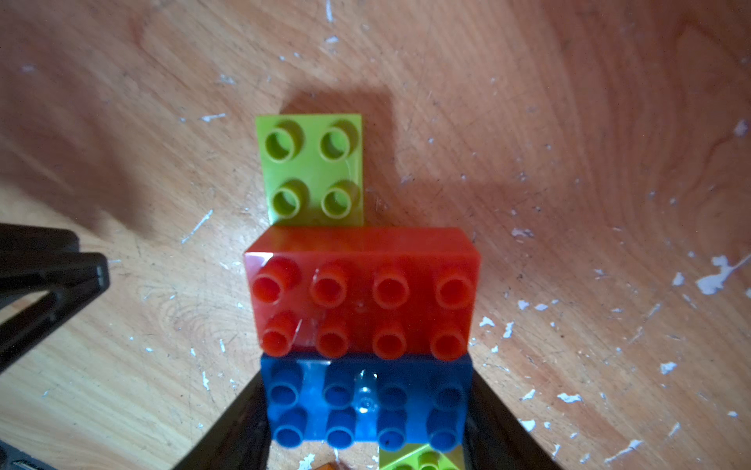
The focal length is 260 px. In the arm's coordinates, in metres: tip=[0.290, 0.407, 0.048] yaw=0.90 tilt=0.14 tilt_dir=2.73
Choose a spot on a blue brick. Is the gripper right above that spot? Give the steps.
Blue brick: pixel (353, 398)
Where the gripper would land: (369, 379)
Error right in the image ≈ -0.005 m
Error up in the image ≈ 0.005 m (as if seen from straight overhead; perspective puts the point's pixel below the landing spot)
Image right, in the arm's axes = (cos(yaw), sin(yaw)) = (cos(0.90), sin(0.90)) = (0.622, 0.783)
Image up, in the arm's axes = (-sin(yaw), cos(yaw)) = (-0.783, 0.622)
Move = error right × image right + error up × image up = -0.005 × (0.622, 0.783) + 0.005 × (-0.783, 0.622) = (-0.007, -0.001) m
Goal = tip + move = (0.290, 0.407) + (-0.007, -0.001) = (0.283, 0.406) m
Length of the move = √((-0.007)² + (-0.001)²) = 0.007 m
Lined up (within 0.02 m)? 0.007 < 0.02, so yes
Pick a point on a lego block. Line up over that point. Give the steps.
Lego block: pixel (309, 145)
Where the gripper would land: (369, 379)
Error right in the image ≈ -0.020 m
Error up in the image ≈ 0.075 m
Image right, in the arm's axes = (cos(yaw), sin(yaw)) = (cos(0.90), sin(0.90)) = (0.622, 0.783)
Image up, in the arm's axes = (-sin(yaw), cos(yaw)) = (-0.783, 0.622)
Move = error right × image right + error up × image up = -0.020 × (0.622, 0.783) + 0.075 × (-0.783, 0.622) = (-0.071, 0.031) m
Goal = tip + move = (0.290, 0.407) + (-0.071, 0.031) = (0.219, 0.438) m
Length of the move = √((-0.071)² + 0.031²) = 0.077 m
Lined up already (within 0.02 m)? 0.077 ≥ 0.02, so no
